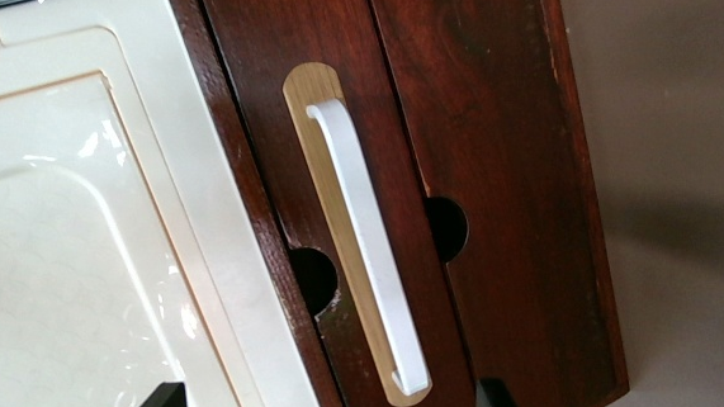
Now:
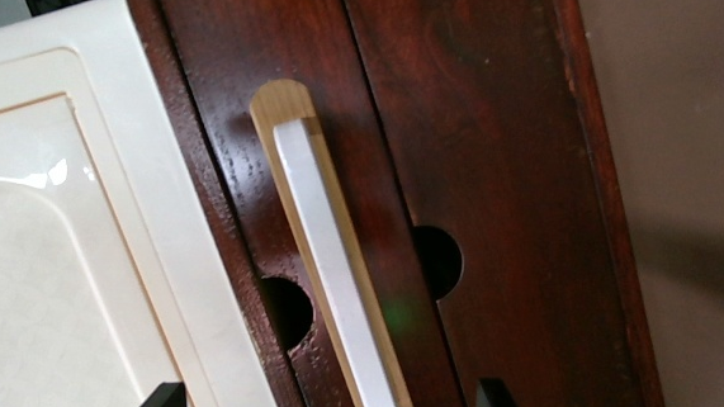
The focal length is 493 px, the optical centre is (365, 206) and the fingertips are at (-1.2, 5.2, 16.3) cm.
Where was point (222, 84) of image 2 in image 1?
[257, 65]
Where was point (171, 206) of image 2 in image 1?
[207, 182]
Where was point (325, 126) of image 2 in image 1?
[350, 106]
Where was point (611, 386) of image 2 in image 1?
[584, 330]
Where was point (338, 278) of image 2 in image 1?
[374, 245]
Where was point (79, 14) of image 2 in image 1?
out of view
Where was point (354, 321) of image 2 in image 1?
[387, 283]
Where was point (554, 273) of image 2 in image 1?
[541, 235]
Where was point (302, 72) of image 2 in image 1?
[330, 57]
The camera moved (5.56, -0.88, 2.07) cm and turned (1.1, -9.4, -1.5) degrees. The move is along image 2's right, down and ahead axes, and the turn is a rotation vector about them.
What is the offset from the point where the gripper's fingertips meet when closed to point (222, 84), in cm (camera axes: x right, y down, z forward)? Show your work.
Match in image 1: (257, 65)
Lens distortion: small
Corrected for the turn = (257, 65) rotated by (-1.1, 9.4, 1.5) degrees = (343, 76)
Parallax in x = 343 - 222 = 121 px
Pixels from centre = 343 - 365 = -22 px
Depth = (focal length * move right - pixels from centre * move ahead) / parallax = (493 * 5.56 - (-22) * 2.07) / 121 = (2741.08 - (-45.54)) / 121 = 2786.62 / 121 = 23.0 cm
Right of the camera = (x - centre x) * depth / focal length = (222 - 365) * 23.0 / 493 = -6.7 cm
Down from the camera = (y - centre y) * depth / focal length = (84 - 206) * 23.0 / 493 = -5.7 cm
Offset = (right, down, depth) - fingertips = (-6.7, -5.7, 23.0) - (-1.2, 5.2, 16.3) = (-5.5, -10.9, 6.7) cm
Is that point where the fingertips would close? no
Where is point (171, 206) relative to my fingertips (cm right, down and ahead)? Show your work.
Match in image 1: (207, 182)
Lens distortion: small
Corrected for the turn = (207, 182) rotated by (-1.1, 9.4, 1.5) degrees = (293, 189)
Parallax in x = 293 - 171 = 122 px
Pixels from centre = 293 - 365 = -72 px
Depth = (focal length * move right - pixels from centre * move ahead) / parallax = (493 * 5.56 - (-72) * 2.07) / 122 = (2741.08 - (-149.04)) / 122 = 2890.12 / 122 = 23.7 cm
Right of the camera = (x - centre x) * depth / focal length = (171 - 365) * 23.7 / 493 = -9.3 cm
Down from the camera = (y - centre y) * depth / focal length = (206 - 206) * 23.7 / 493 = 0.0 cm
Offset = (right, down, depth) - fingertips = (-9.3, 0.0, 23.7) - (-1.2, 5.2, 16.3) = (-8.1, -5.2, 7.4) cm
Is that point where the fingertips would close? no
